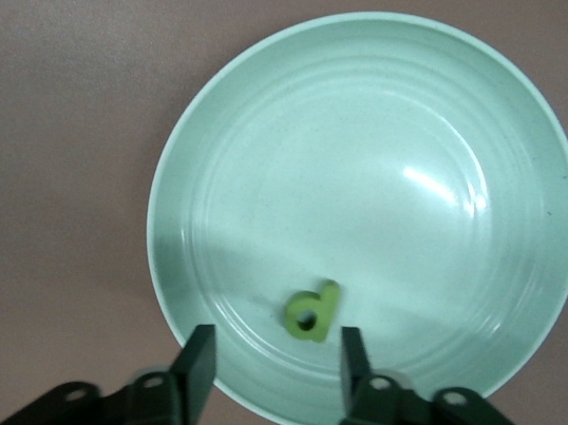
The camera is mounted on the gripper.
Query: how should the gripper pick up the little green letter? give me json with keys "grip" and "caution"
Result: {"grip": "close the jaws gently on opposite sides of the letter", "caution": "don't press down hard on the plate underneath"}
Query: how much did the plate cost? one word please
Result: unknown
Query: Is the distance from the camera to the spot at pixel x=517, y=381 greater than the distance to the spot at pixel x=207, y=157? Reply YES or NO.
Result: YES
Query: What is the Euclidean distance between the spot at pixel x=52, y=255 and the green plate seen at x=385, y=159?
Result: It's about 176 mm.
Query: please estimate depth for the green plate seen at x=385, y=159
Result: Roughly 199 mm from the viewpoint.
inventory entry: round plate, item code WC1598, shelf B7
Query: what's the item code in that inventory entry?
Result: it's WC1598
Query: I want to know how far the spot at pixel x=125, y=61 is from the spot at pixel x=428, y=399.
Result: Approximately 223 mm.
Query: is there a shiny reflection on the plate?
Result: yes, there's a bright glare on its right side.
